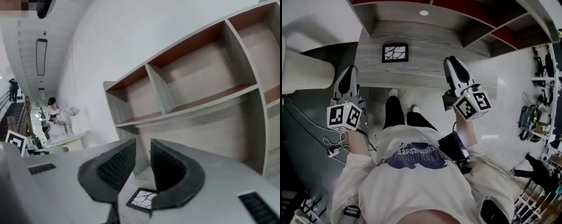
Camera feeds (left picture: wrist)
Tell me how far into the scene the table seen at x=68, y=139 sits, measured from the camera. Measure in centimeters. 67.6
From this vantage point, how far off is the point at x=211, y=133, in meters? 0.366
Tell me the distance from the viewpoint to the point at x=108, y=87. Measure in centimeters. 49.4
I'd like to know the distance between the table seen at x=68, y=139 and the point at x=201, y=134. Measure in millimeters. 916
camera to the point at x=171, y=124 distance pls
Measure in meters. 0.478
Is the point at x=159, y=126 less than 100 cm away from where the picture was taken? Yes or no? Yes
